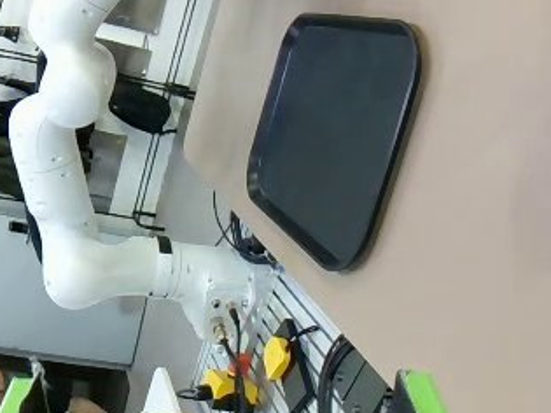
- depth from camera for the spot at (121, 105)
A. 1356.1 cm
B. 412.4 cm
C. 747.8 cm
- B
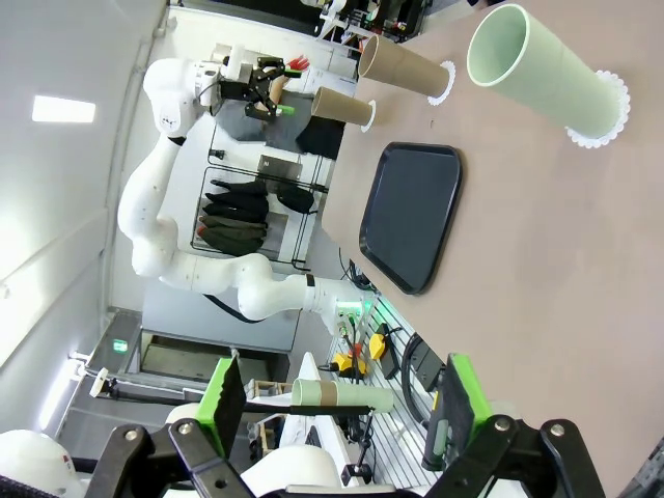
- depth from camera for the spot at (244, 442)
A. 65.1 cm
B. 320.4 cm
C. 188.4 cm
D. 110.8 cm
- B
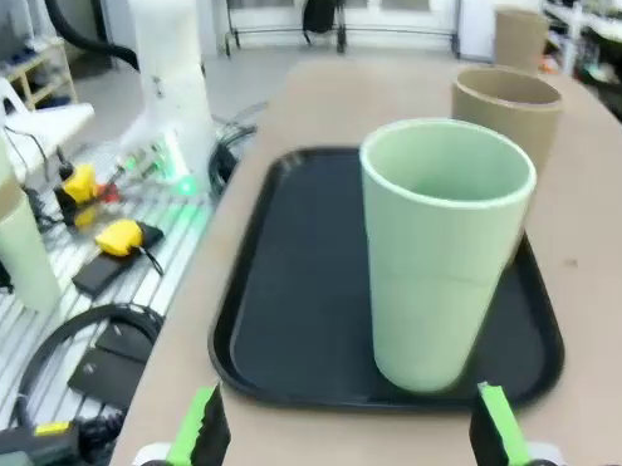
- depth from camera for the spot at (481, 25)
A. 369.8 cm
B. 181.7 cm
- A
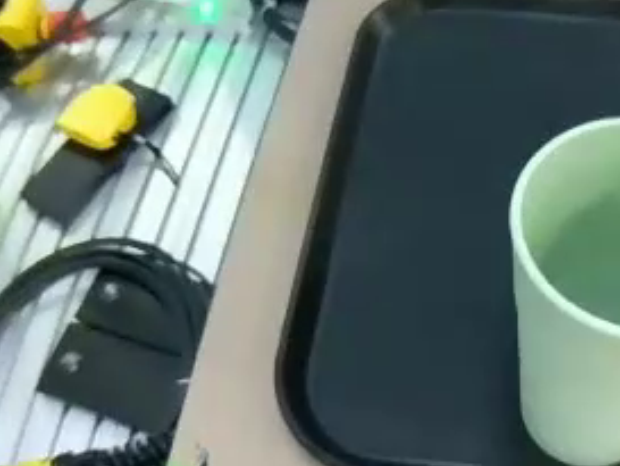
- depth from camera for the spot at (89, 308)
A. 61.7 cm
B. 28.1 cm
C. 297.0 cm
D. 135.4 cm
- A
